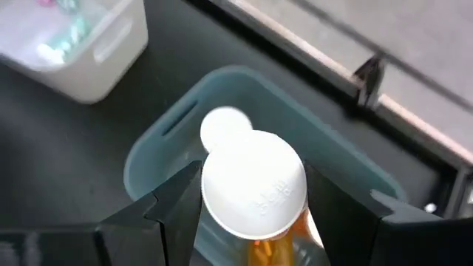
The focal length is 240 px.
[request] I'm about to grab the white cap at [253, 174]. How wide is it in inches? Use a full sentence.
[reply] The width of the white cap at [253, 174] is 1.7 inches.
